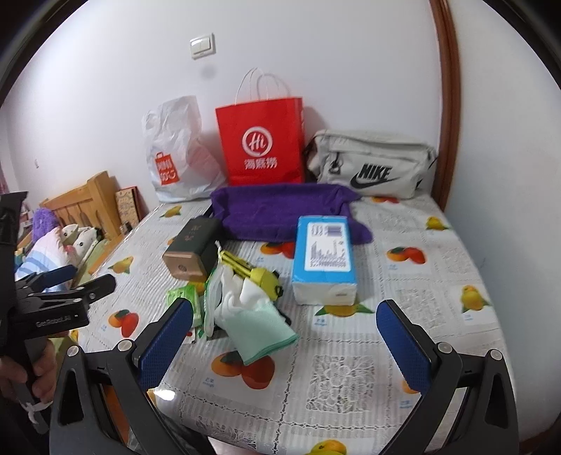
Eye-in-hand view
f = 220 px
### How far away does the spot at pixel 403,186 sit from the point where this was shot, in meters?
0.528

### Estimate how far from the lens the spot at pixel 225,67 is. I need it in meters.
0.520

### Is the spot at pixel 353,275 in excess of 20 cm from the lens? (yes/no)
Yes.

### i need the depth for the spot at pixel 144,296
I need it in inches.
13.4

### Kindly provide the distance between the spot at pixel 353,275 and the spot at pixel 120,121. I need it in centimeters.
106.4

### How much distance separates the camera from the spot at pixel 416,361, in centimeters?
6.2

